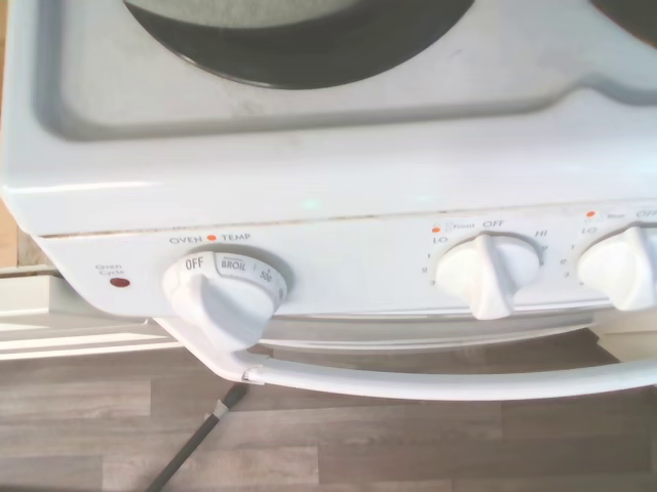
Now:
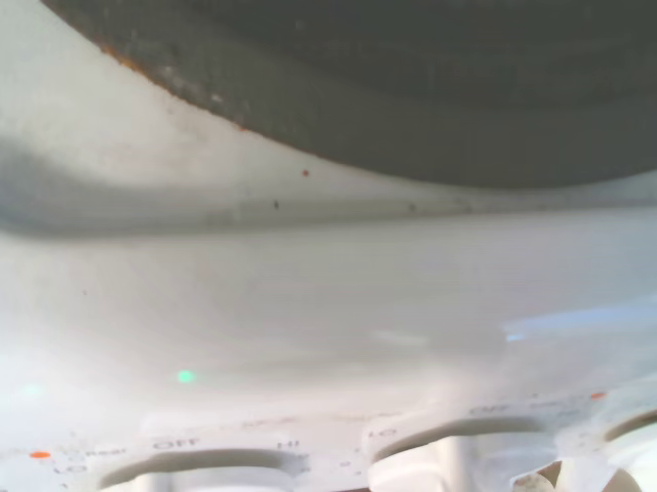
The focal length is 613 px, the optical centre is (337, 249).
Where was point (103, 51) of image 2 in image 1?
[635, 35]
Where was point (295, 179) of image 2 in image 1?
out of view
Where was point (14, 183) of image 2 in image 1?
[606, 89]
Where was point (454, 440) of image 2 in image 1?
out of view
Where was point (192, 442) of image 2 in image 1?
[654, 213]
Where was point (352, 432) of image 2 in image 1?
out of view
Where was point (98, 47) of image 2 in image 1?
[633, 33]
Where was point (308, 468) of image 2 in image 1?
out of view
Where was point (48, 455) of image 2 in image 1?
[594, 214]
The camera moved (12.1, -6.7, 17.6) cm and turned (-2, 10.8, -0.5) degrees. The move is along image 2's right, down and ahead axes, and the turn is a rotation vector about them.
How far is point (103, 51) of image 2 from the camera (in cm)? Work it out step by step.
Match in image 1: (635, 35)
Lens distortion: small
Corrected for the turn = (635, 35) rotated by (2, -10.8, 0.5) degrees = (507, 28)
Shift in x = 507 - 103 = 404 px
Pixels from centre = 507 - 337 = 170 px
Depth = (focal length * move right - pixels from centre * move ahead) / shift = (613 * 12.1 - 170 * 17.6) / 404 = (7417.3 - 2992) / 404 = 4425.3 / 404 = 11.0 cm
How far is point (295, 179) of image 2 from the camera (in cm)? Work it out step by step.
Match in image 1: out of view, so can't triangulate
Estimated depth ~ 11.6 cm
